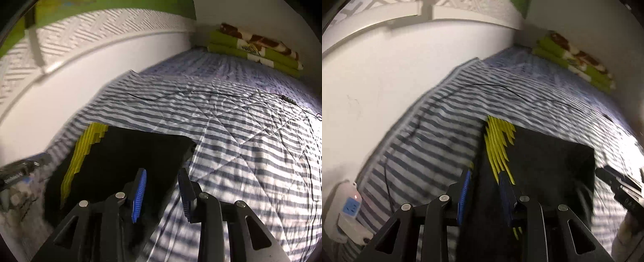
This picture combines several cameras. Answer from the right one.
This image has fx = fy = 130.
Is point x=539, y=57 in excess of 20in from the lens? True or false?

True

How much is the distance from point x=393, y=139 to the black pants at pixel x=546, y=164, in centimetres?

I'd say 30.1cm.

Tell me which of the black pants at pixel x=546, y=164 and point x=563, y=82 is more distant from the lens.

Point x=563, y=82 is the farther one.

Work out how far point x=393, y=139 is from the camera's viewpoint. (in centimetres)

About 22.1cm.

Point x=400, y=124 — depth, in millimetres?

I'd estimate 246mm.

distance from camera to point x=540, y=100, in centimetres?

Maybe 37.9cm.

